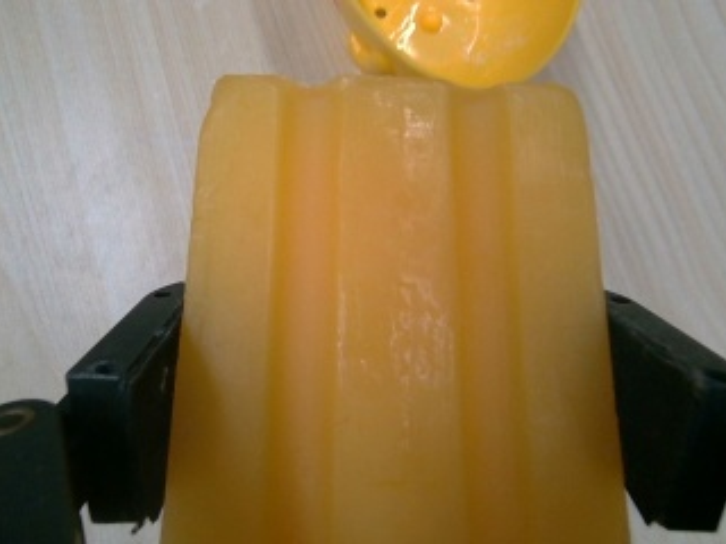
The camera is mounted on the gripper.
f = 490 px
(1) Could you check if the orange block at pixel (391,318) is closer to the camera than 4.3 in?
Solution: yes
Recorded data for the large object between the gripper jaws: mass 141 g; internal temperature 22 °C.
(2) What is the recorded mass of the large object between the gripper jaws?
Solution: The recorded mass of the object is 141 g.
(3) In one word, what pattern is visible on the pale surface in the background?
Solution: Woodgrain
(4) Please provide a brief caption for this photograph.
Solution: Grooved block between black gripper jaws
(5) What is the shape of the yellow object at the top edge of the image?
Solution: The visible part of the object is rounded and hollow, like a bowl.
